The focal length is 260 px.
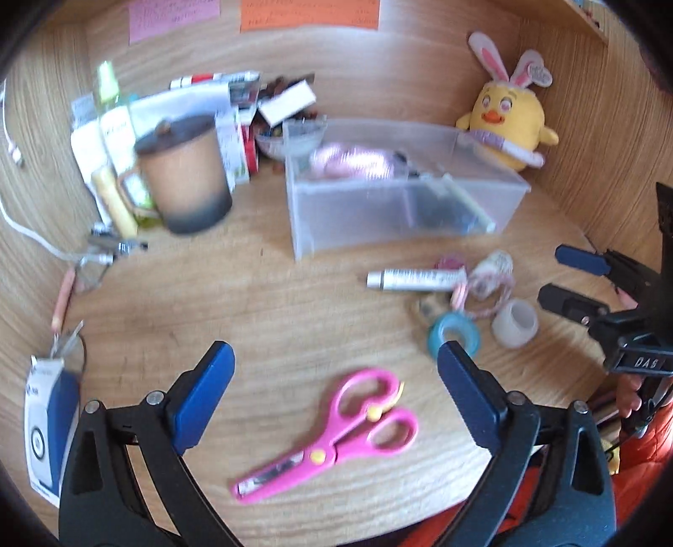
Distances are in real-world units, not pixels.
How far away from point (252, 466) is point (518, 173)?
0.594 meters

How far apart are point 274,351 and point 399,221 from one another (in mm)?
155

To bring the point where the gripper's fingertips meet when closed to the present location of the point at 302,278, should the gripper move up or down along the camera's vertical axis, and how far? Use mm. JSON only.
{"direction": "up", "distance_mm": 29}

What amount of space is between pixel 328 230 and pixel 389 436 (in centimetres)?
16.7

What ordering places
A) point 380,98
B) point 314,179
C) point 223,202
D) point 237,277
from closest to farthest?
point 314,179
point 237,277
point 223,202
point 380,98

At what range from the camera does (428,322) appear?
0.185 m

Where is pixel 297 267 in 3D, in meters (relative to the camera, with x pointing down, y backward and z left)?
(-0.004, -0.229, 0.035)

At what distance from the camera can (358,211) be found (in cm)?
20.7

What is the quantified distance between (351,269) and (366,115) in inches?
12.40

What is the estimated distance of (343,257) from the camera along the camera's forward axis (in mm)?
237

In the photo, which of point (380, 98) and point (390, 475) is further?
point (380, 98)

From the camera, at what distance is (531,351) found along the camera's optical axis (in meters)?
0.173

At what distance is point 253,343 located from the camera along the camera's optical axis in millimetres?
180

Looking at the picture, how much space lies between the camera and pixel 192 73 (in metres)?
0.253

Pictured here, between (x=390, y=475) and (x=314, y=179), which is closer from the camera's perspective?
(x=390, y=475)

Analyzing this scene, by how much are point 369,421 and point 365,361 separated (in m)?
0.045

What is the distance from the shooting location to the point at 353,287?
216 millimetres

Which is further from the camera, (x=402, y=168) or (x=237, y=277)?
(x=237, y=277)

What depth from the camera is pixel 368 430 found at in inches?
5.35

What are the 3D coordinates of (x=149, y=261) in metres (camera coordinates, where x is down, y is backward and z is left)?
(-0.012, -0.227, 0.202)

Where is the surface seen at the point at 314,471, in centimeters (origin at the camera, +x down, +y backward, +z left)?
(11.7, -11.8, 1.3)

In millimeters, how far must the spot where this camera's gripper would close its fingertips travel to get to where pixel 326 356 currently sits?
53

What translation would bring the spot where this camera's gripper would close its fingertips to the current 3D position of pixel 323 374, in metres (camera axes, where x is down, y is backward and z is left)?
(0.035, -0.037, 0.008)

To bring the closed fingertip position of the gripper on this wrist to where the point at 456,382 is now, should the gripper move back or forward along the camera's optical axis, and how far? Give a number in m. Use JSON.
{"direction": "back", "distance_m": 0.046}

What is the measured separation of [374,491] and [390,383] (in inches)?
2.95

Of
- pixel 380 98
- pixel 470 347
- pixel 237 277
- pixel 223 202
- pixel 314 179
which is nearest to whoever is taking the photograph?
pixel 470 347

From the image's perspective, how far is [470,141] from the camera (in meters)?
0.291
